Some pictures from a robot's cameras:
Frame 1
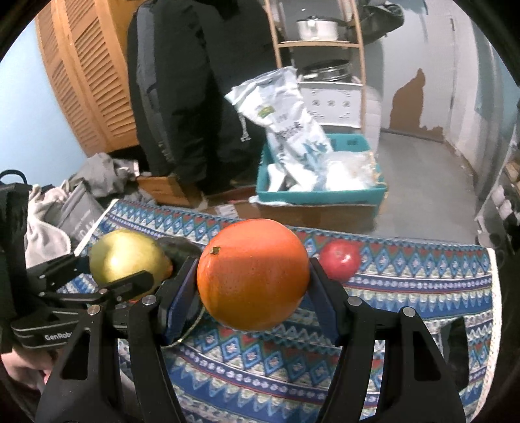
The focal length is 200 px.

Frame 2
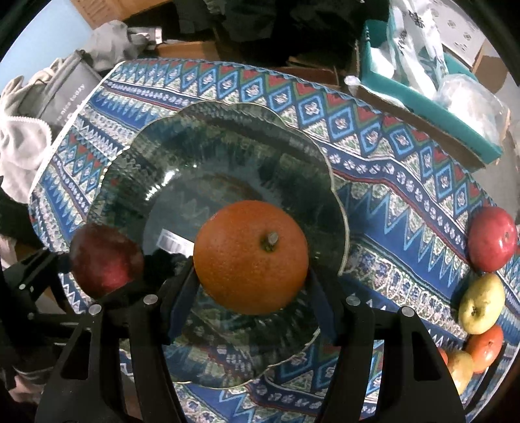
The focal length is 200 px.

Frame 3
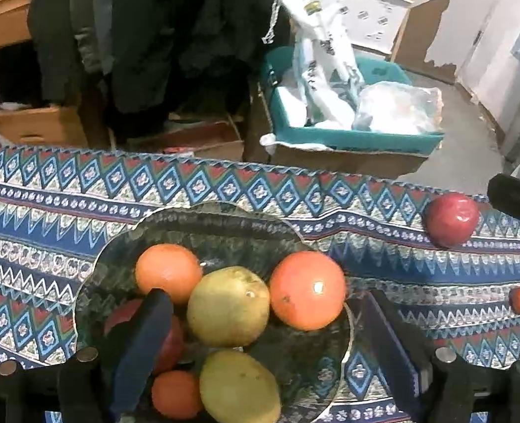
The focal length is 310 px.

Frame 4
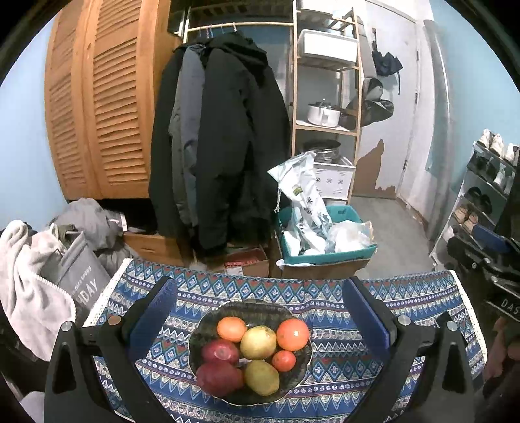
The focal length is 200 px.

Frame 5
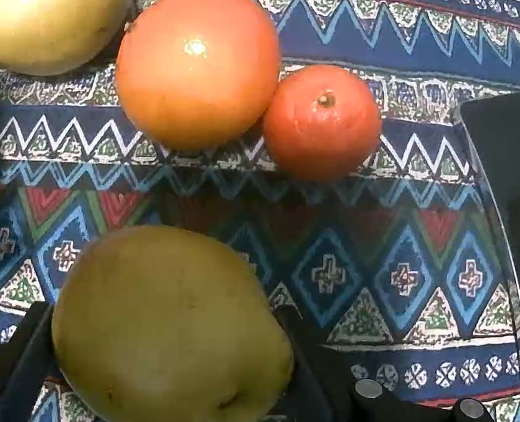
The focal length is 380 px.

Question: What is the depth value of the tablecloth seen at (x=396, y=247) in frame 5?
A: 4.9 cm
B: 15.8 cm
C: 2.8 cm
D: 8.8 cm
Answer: B: 15.8 cm

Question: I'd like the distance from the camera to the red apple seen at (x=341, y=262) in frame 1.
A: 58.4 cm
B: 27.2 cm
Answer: B: 27.2 cm

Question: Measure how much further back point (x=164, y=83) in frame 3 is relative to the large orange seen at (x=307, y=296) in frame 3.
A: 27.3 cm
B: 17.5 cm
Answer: A: 27.3 cm

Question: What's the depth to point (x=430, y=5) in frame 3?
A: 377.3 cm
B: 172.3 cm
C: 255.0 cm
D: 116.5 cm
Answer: D: 116.5 cm

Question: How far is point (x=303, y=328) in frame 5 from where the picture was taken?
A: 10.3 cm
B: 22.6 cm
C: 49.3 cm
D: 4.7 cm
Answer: A: 10.3 cm

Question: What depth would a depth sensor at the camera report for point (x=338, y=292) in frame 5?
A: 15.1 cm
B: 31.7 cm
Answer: A: 15.1 cm

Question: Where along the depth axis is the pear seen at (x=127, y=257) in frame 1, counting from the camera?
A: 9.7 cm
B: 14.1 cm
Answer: B: 14.1 cm

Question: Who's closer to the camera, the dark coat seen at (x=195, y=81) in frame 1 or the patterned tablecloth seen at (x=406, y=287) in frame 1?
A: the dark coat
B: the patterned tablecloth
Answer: B: the patterned tablecloth

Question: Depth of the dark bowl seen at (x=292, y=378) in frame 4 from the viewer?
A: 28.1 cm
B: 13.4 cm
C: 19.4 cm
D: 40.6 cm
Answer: A: 28.1 cm

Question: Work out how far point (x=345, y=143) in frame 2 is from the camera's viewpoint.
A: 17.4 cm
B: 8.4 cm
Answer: A: 17.4 cm

